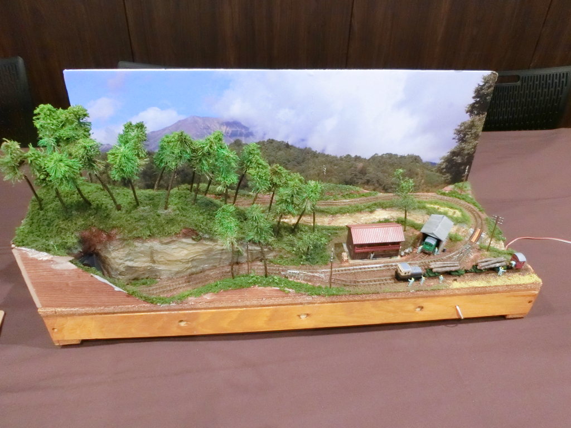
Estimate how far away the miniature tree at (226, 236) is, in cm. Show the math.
Endpoints: (232, 204), (232, 278)
True span ≈ 12.5 cm
Span in pixels = 278 - 204 = 74 px
Focal length ≈ 410 px
Depth = focal length × true span / span in pixels = 410 × 12.5 / 74 = 69.3 cm
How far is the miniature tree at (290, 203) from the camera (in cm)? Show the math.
Endpoints: (293, 172), (278, 235)
True span ≈ 12.5 cm
Span in pixels = √((293 - 278)² + (235 - 172)²) = 65 px
Depth = focal length × true span / span in pixels = 410 × 12.5 / 65 = 78.8 cm
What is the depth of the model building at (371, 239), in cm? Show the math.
Endpoints: (346, 243), (404, 239)
True span ≈ 11.7 cm
Span in pixels = √((404 - 346)² + (243 - 239)²) = 58 px
Depth = focal length × true span / span in pixels = 410 × 11.7 / 58 = 82.7 cm
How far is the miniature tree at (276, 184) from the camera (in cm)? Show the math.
Endpoints: (272, 164), (270, 210)
True span ≈ 9.3 cm
Span in pixels = √((272 - 270)² + (210 - 164)²) = 46 px
Depth = focal length × true span / span in pixels = 410 × 9.3 / 46 = 82.9 cm
